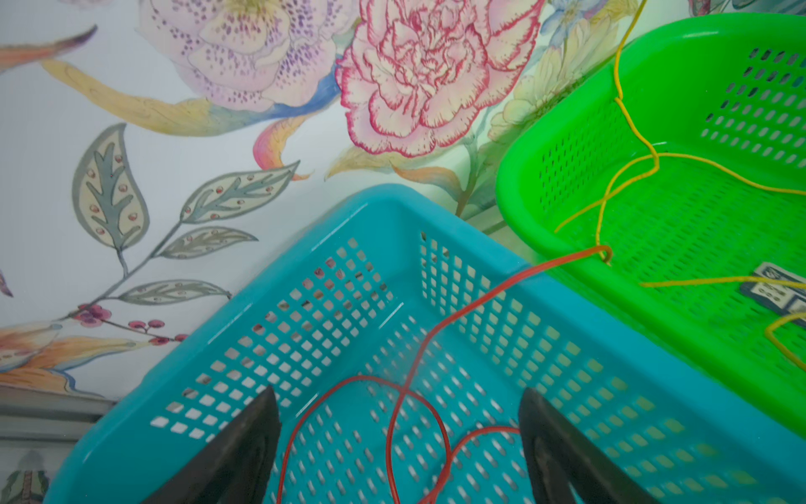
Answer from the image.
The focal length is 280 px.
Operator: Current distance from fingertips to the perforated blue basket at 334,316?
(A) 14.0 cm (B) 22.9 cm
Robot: A
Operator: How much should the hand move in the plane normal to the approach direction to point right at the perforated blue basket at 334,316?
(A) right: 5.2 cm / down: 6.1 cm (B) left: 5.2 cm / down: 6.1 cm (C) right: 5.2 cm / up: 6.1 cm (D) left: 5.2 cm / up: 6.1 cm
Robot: B
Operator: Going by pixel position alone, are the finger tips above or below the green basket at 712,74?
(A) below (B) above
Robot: A
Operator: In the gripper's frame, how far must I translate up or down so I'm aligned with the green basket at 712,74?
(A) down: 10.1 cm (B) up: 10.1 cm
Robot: B
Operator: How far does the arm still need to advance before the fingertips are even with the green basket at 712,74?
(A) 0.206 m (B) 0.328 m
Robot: A
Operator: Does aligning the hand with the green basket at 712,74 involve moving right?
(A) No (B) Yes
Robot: B
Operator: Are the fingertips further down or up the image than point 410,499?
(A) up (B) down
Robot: A
